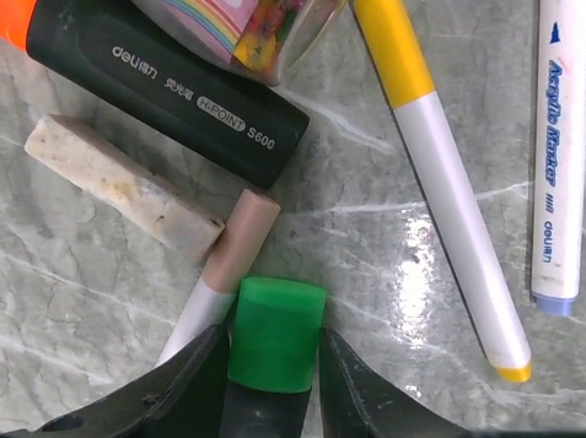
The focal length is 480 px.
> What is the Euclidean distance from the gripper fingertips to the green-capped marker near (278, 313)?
12 mm.
